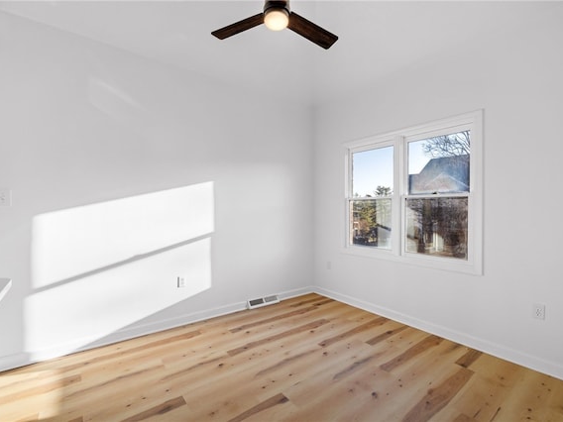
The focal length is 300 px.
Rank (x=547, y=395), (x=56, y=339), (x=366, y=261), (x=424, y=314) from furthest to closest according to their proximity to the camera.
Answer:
(x=366, y=261), (x=424, y=314), (x=56, y=339), (x=547, y=395)

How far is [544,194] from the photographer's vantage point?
7.69 ft

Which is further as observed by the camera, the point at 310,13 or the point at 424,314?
the point at 424,314

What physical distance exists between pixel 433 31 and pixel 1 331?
430 cm

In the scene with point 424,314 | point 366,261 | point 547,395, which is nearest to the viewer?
point 547,395

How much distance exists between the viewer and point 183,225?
3.17 meters

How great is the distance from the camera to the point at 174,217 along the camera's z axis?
10.2 feet

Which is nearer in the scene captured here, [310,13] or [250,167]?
[310,13]

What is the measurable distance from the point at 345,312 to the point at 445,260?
1.26m

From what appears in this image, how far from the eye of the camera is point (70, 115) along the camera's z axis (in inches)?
99.8

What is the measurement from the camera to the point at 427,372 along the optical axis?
2292 millimetres

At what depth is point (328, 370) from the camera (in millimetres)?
2316

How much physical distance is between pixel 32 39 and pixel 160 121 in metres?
1.12

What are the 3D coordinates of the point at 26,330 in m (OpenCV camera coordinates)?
(-2.05, 0.96, 2.34)

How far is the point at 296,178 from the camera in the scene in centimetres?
420

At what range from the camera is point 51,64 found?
2.45m

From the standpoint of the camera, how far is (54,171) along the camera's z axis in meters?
2.47

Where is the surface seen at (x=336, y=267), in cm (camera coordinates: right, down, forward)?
(74, 77, 407)

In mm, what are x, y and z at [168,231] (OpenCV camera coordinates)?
(-1169, 212, 3067)

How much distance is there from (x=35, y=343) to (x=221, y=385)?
1.61m

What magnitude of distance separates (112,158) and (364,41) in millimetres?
2636

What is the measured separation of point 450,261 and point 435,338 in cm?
75
